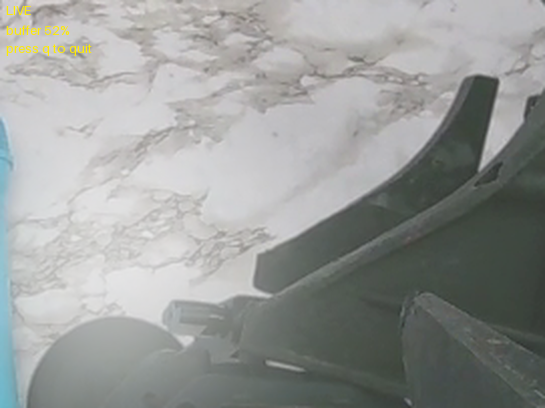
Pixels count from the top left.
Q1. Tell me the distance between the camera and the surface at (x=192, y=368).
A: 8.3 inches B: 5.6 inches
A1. A: 8.3 inches

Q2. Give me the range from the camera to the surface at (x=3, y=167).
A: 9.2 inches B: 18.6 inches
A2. B: 18.6 inches

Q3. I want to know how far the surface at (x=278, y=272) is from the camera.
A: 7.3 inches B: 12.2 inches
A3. B: 12.2 inches

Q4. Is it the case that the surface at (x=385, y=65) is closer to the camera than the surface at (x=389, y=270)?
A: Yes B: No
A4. B: No

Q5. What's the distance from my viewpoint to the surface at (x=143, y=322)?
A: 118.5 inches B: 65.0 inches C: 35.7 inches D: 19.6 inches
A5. D: 19.6 inches

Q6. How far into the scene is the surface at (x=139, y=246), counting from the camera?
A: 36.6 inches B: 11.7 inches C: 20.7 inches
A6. C: 20.7 inches

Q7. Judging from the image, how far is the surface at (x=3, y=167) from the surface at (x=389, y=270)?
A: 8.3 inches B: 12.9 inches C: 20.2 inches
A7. B: 12.9 inches

